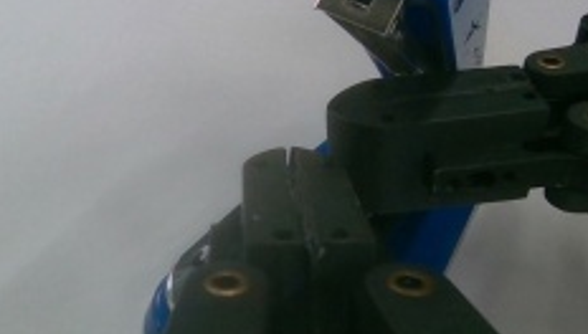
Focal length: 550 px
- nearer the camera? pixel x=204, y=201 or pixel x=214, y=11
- Pixel x=204, y=201
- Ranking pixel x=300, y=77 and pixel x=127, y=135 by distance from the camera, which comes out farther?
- Pixel x=300, y=77
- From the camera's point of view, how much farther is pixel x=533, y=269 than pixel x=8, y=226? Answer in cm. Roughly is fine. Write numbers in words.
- Five centimetres
